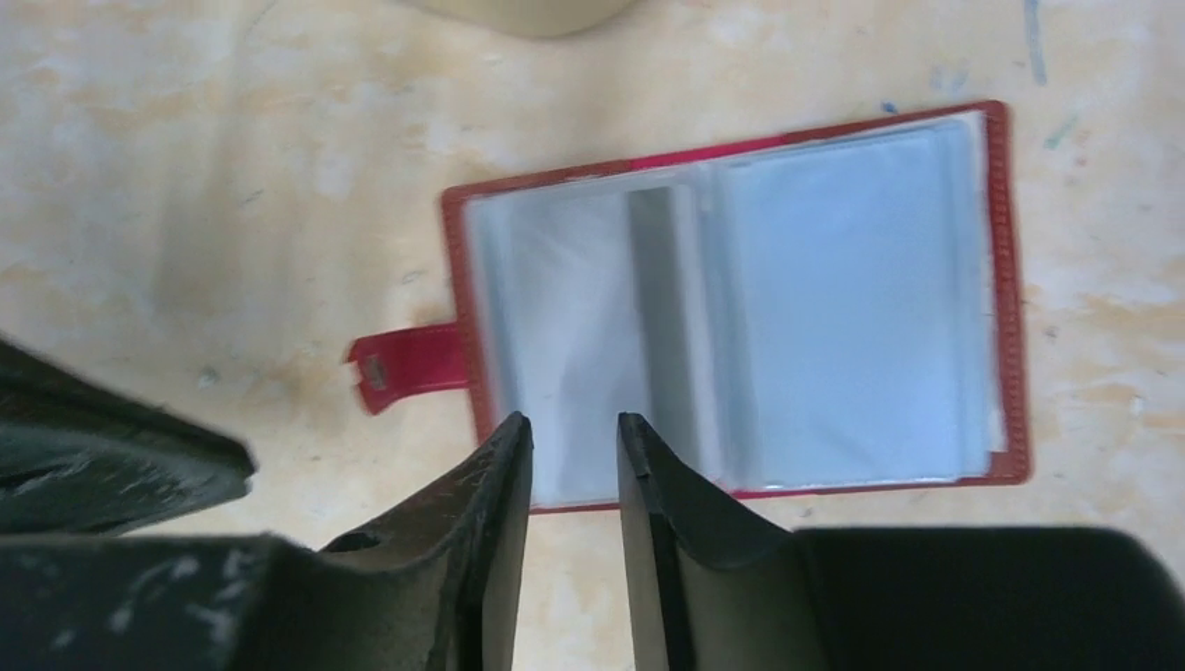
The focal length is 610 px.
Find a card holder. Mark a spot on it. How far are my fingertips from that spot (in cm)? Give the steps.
Where the fingertips would meet: at (576, 423), depth ≈ 14.9 cm
Card holder: at (728, 309), depth ≈ 17.4 cm
Forward = object depth − fingertip depth = 17.4 − 14.9 = 2.5 cm
Right of the fingertips ≈ 4.3 cm
Down from the fingertips ≈ -2.9 cm
Total distance = √(forward² + right² + down²) = √(2.5² + 4.3² + (-2.9)²) = 5.8 cm
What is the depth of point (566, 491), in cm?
19.0
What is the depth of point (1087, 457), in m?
0.169
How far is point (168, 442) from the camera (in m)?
0.151
